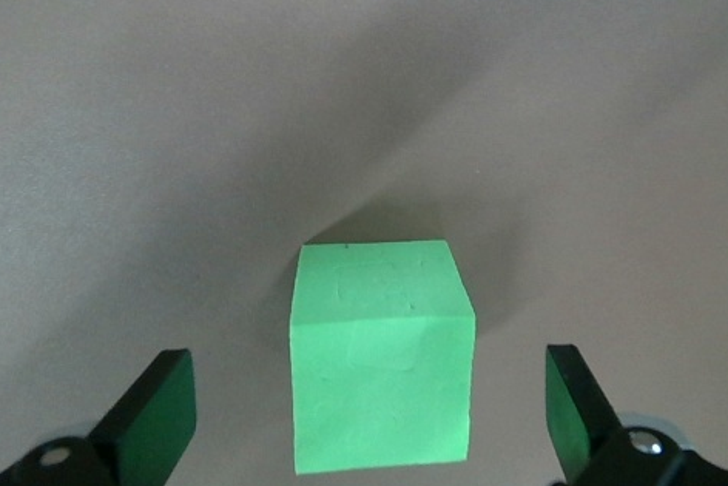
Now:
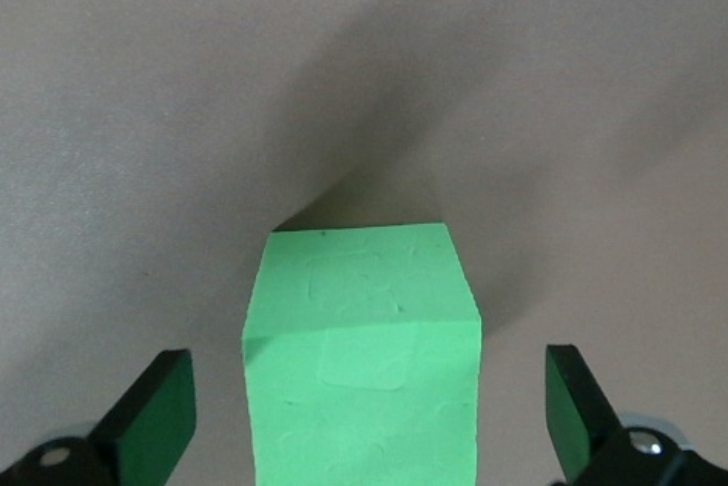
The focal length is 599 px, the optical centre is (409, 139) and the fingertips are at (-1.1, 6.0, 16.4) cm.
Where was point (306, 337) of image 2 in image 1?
[339, 326]
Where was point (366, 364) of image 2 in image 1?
[385, 349]
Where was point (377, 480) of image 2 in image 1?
[390, 444]
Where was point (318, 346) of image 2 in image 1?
[348, 334]
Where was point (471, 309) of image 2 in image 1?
[467, 307]
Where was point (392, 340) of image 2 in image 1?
[405, 331]
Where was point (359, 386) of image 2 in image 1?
[378, 367]
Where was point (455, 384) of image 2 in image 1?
[454, 368]
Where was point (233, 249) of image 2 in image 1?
[270, 257]
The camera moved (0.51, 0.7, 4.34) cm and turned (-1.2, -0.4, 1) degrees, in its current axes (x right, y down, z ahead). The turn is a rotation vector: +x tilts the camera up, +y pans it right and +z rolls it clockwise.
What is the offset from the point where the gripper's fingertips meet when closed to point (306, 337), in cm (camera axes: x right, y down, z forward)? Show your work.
In image 1: (339, 326)
Lens distortion: small
Corrected for the turn = (339, 326) rotated by (1.2, 0.4, -1) degrees = (347, 313)
Disparity in x = 347 − 306 = 41 px
Pixels from centre = 347 − 409 = -62 px
Depth = (focal length × move right − pixels from centre × move ahead) ÷ disparity = (599 × 0.51 − (-62) × 4.34) ÷ 41 = (305.49 − (-269.08)) ÷ 41 = 574.57 ÷ 41 = 14.0 cm
Right of the camera = (x − centre x) × depth ÷ focal length = (306 − 409) × 14.0 ÷ 599 = -2.4 cm
Down from the camera = (y − centre y) × depth ÷ focal length = (337 − 139) × 14.0 ÷ 599 = 4.6 cm
From the fingertips = (right, down, depth) − fingertips = (-2.4, 4.6, 14.0) − (-1.1, 6.0, 16.4) = (-1.3, -1.4, -2.4) cm
Is that point where the fingertips would close? maybe
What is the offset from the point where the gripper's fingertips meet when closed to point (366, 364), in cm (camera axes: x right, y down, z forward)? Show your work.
In image 1: (385, 349)
Lens distortion: small
Corrected for the turn = (385, 349) rotated by (1.2, 0.4, -1) degrees = (393, 335)
Disparity in y = 335 − 364 = -29 px
Pixels from centre = 335 − 139 = 196 px
Depth = (focal length × move down − pixels from centre × move ahead) ÷ disparity = (599 × 0.7 − 196 × 4.34) ÷ (-29) = (419.3 − 850.64) ÷ (-29) = -431.34 ÷ (-29) = 14.9 cm
Right of the camera = (x − centre x) × depth ÷ focal length = (366 − 409) × 14.9 ÷ 599 = -1.1 cm
Down from the camera = (y − centre y) × depth ÷ focal length = (364 − 139) × 14.9 ÷ 599 = 5.6 cm
From the fingertips = (right, down, depth) − fingertips = (-1.1, 5.6, 14.9) − (-1.1, 6.0, 16.4) = (0.0, -0.4, -1.5) cm
Is that point where the fingertips would close? yes
